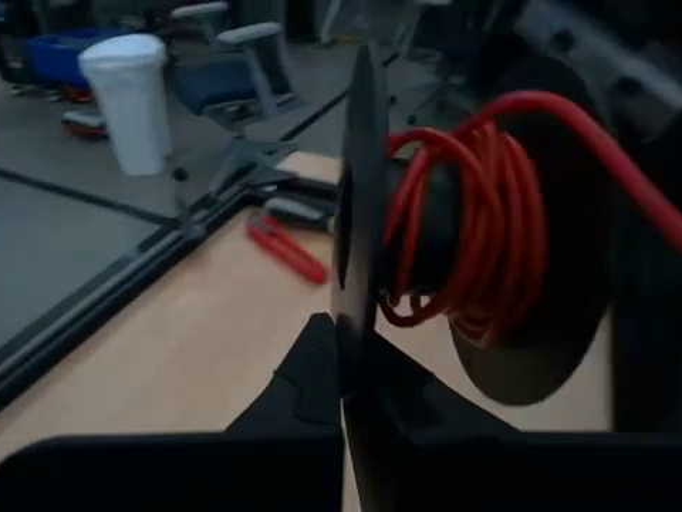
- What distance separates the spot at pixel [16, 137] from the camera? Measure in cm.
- 283.9 cm.
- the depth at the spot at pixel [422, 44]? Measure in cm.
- 282.2 cm.
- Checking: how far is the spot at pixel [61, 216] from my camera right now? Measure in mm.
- 2071 mm.
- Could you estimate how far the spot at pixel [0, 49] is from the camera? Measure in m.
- 3.335 m.
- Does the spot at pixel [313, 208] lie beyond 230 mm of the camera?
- Yes.
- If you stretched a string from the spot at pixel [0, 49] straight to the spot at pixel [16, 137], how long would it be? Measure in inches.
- 42.7 in.
